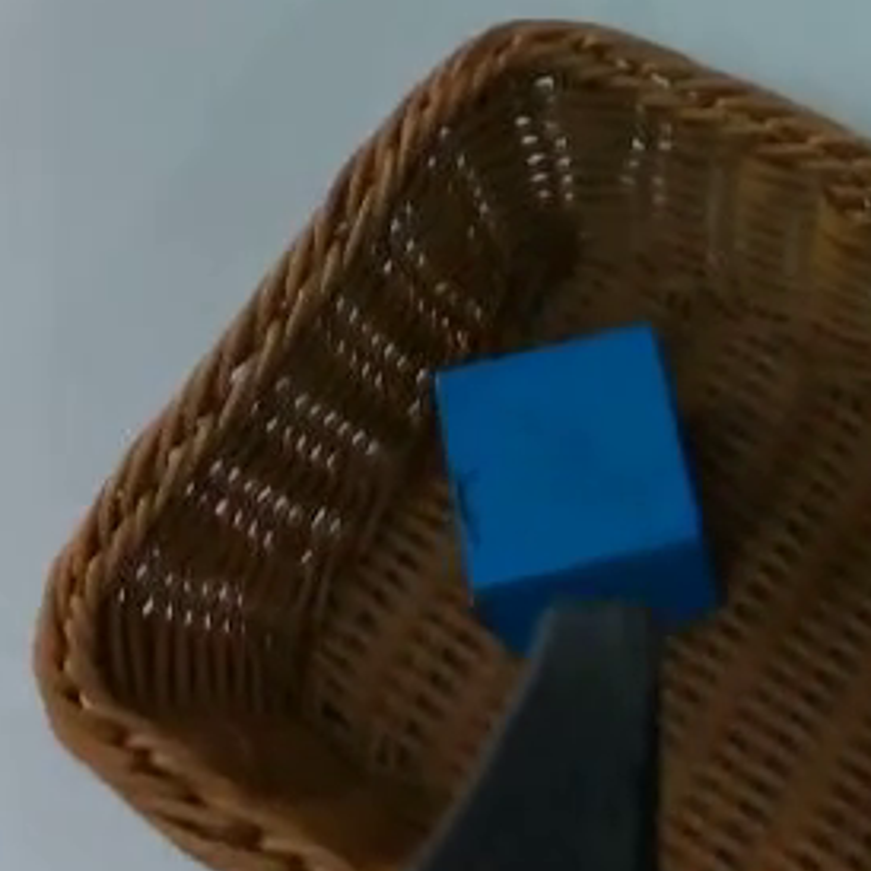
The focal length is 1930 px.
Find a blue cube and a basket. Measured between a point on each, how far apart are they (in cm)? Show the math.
Blue cube: pixel (570, 472), depth ≈ 39.8 cm
Basket: pixel (252, 360), depth ≈ 41.7 cm
Offset in the image plane ≈ 7.2 cm
Depth offset = 41.7 − 39.8 = 1.9 cm
Total distance = √(offset in the image plane² + depth offset²) = √(7.2² + 1.9²) = 7.4 cm
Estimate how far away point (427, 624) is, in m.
0.439
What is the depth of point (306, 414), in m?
0.435
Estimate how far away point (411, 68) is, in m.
0.527
